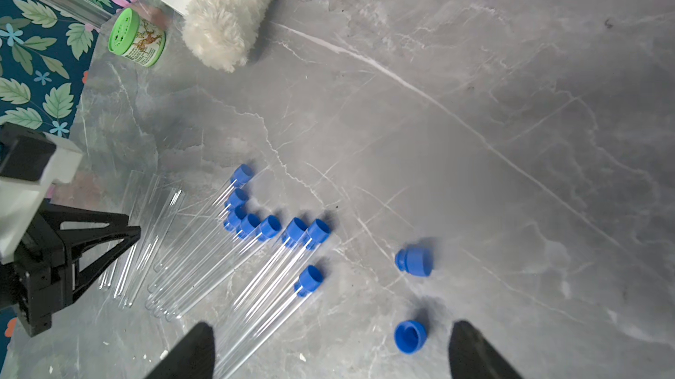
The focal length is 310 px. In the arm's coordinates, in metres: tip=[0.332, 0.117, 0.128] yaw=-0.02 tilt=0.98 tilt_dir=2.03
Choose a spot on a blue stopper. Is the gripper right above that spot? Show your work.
Blue stopper: pixel (415, 258)
Where the gripper would land: (437, 316)
Gap right in the image ≈ -0.007 m
Gap up in the image ≈ 0.031 m
Image right, in the arm's axes = (cos(yaw), sin(yaw)) = (cos(-0.02), sin(-0.02)) = (1.000, -0.020)
Image up, in the arm's axes = (-sin(yaw), cos(yaw)) = (0.020, 1.000)
Move = gap right × image right + gap up × image up = -0.007 × (1.000, -0.020) + 0.031 × (0.020, 1.000) = (-0.006, 0.031) m
New position = tip + move = (0.332, 0.117) + (-0.006, 0.031) = (0.326, 0.148) m
Distance to move = √((-0.006)² + 0.031²) = 0.032 m
Lined up (within 0.02 m)? 0.032 ≥ 0.02, so no
